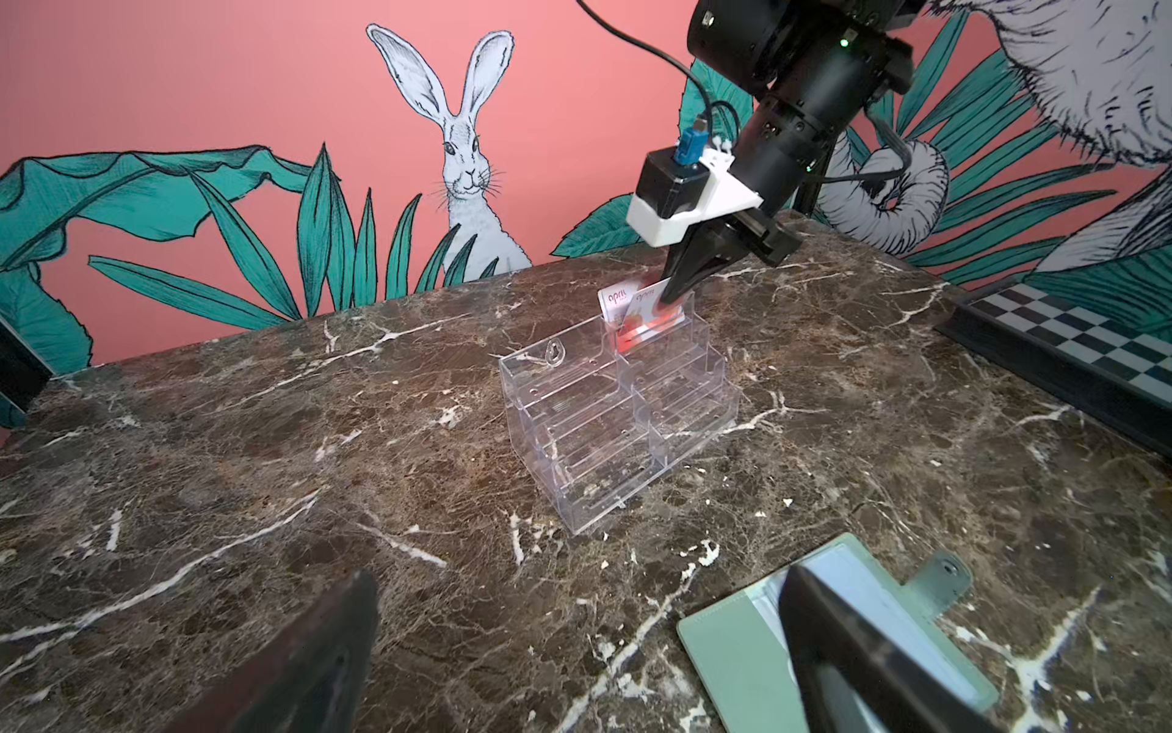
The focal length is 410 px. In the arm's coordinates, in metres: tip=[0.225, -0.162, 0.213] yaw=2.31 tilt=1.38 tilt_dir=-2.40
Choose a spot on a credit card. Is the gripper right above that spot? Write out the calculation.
Credit card: pixel (651, 310)
Where the gripper would land: below the picture
Gap right in the picture: about 0.072 m
Gap up in the picture: about 0.277 m
Picture right, in the arm's axes = (cos(yaw), sin(yaw)) = (cos(2.31), sin(2.31)) = (-0.674, 0.739)
Picture up, in the arm's axes = (-sin(yaw), cos(yaw)) = (-0.739, -0.674)
Move = gap right * picture right + gap up * picture up = 0.072 * (-0.674, 0.739) + 0.277 * (-0.739, -0.674) = (-0.253, -0.133) m
Target = tip + move = (0.225, -0.162) + (-0.253, -0.133) = (-0.028, -0.295) m
Distance to move = sqrt((-0.253)^2 + (-0.133)^2) = 0.286 m
Lined up (within 0.02 m)? 0.286 >= 0.02, so no
